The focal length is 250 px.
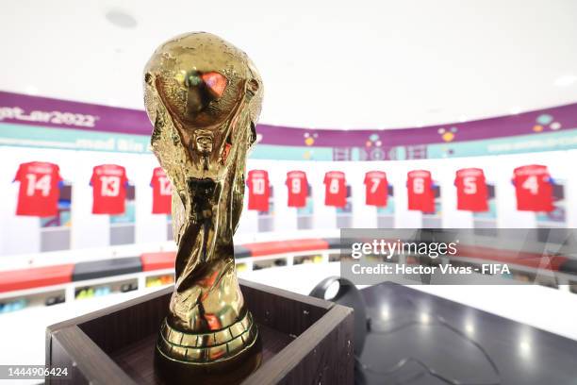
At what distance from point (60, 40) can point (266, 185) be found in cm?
319

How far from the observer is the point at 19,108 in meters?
3.20

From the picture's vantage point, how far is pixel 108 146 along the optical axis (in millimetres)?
3727

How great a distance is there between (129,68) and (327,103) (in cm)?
254

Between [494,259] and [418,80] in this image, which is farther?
[494,259]

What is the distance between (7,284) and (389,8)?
4483 mm

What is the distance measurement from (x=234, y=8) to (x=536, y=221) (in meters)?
5.67

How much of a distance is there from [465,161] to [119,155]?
604cm

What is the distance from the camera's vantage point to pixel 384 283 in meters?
2.57

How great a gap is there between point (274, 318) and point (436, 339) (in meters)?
1.62

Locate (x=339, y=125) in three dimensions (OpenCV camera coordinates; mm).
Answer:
(1032, -1354, 5039)

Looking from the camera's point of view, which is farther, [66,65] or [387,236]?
[387,236]

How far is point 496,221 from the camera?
479cm

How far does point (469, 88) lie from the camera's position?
320 cm

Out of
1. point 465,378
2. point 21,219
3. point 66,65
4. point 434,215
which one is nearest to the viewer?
point 465,378

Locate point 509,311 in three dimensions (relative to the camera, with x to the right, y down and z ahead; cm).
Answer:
(190, 102, 215)

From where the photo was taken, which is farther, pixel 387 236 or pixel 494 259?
pixel 387 236

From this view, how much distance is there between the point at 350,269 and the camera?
2.48 m

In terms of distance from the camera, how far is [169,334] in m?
0.49

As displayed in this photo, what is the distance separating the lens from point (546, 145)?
3928 mm

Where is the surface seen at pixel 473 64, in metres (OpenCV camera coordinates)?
(1.95, -1.34, 2.64)

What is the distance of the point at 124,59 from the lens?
8.30ft

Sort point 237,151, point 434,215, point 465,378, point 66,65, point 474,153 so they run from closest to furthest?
1. point 237,151
2. point 465,378
3. point 66,65
4. point 474,153
5. point 434,215
